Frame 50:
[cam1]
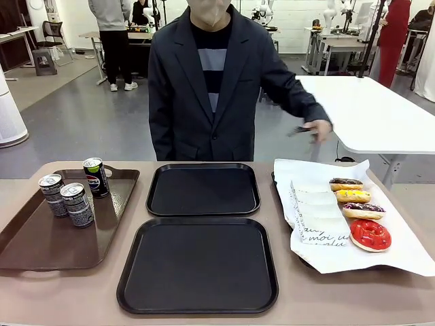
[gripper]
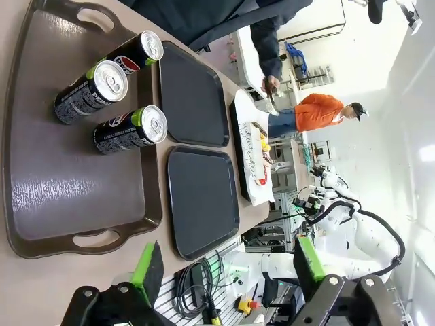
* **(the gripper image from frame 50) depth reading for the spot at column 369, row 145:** 142.0 in
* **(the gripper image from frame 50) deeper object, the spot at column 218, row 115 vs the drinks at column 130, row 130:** the spot at column 218, row 115
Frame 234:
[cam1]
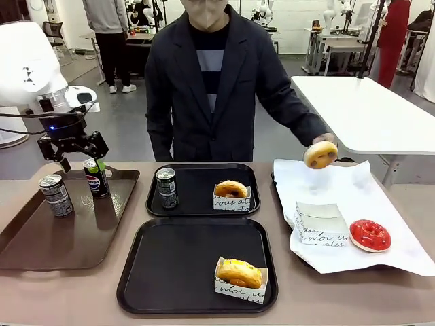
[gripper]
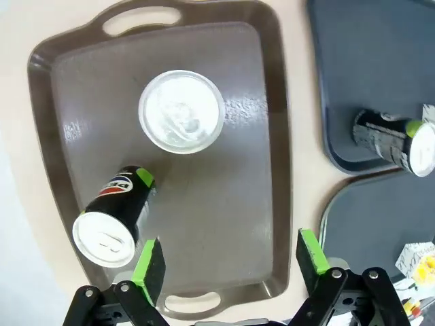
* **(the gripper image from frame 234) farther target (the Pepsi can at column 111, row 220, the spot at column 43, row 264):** the spot at column 43, row 264
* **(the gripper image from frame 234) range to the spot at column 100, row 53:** 9.2 in
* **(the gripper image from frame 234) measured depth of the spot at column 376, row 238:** 13.7 in
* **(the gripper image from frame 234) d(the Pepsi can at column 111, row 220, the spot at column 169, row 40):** 7.5 in
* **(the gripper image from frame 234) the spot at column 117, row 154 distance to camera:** 10.6 in
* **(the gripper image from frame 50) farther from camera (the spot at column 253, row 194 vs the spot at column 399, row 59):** the spot at column 399, row 59
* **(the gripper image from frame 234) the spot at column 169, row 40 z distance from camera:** 9.3 in
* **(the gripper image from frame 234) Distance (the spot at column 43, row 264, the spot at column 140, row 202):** 11.0 in
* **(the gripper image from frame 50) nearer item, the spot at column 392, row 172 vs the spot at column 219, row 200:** the spot at column 219, row 200
